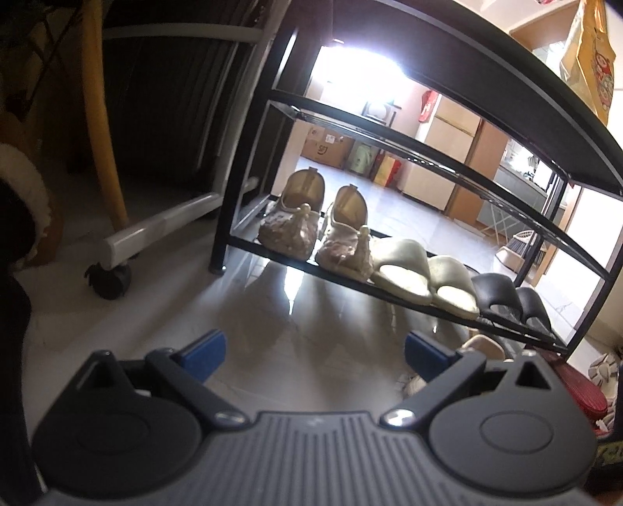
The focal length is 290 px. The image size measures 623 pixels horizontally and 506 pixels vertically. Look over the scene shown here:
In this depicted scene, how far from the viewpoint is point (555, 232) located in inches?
13.28

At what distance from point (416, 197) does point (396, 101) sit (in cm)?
114.9

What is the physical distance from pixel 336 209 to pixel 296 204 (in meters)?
0.07

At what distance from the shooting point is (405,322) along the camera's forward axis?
44.9 cm

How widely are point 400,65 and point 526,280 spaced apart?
1368mm

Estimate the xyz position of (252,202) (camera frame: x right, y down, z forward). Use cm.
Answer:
(-12.1, -12.4, 54.8)

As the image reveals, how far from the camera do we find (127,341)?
0.750 ft

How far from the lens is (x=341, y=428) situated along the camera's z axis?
0.183ft

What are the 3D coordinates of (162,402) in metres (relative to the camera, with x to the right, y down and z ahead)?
(-0.038, 0.034, 0.059)

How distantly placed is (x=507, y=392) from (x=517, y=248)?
1.75 m

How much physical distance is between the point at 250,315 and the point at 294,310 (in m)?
0.07

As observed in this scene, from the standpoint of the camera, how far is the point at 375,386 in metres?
0.30

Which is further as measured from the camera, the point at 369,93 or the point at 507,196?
the point at 369,93

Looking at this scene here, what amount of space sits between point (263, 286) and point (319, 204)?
0.16 m

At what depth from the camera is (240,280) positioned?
1.305 feet

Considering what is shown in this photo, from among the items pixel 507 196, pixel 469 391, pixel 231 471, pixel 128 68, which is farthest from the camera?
pixel 128 68

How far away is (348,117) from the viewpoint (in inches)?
11.95

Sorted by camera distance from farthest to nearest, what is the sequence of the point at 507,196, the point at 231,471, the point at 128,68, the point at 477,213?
1. the point at 477,213
2. the point at 128,68
3. the point at 507,196
4. the point at 231,471

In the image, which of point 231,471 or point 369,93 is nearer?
point 231,471

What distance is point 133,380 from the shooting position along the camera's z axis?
0.256 ft

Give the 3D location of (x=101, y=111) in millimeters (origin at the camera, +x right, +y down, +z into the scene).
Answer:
(-248, -179, 229)

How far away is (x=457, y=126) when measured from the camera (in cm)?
223.3

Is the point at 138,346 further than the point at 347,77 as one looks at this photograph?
No
